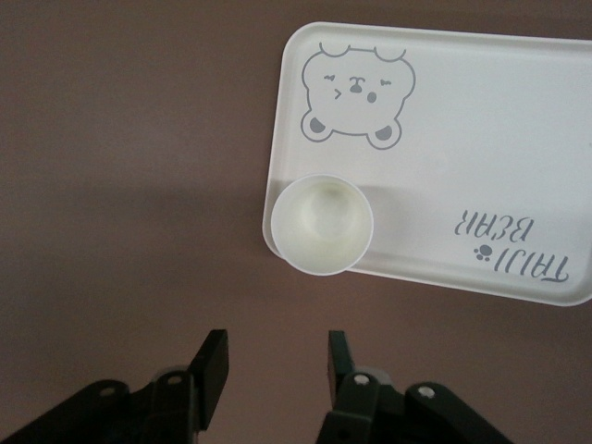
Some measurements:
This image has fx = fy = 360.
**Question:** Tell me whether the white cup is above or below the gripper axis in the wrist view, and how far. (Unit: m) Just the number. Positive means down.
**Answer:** -0.056

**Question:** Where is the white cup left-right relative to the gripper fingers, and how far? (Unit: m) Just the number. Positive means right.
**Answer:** +0.032

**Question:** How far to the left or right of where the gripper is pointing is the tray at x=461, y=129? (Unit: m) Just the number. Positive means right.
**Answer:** +0.156

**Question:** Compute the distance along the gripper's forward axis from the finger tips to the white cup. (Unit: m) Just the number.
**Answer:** 0.191

